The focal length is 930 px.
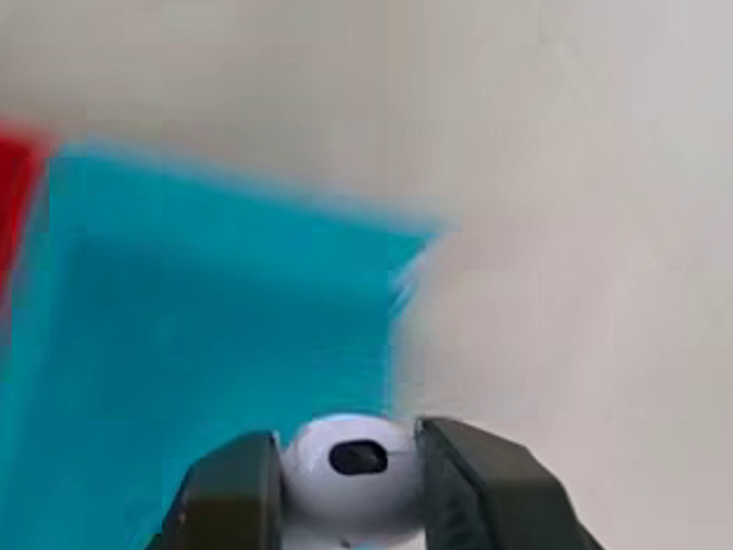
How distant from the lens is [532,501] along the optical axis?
0.075 metres

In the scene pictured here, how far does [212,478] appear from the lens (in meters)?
0.079

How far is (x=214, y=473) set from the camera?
0.081 metres

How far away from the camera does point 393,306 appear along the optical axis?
19.9 cm

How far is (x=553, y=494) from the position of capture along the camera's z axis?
3.00 inches
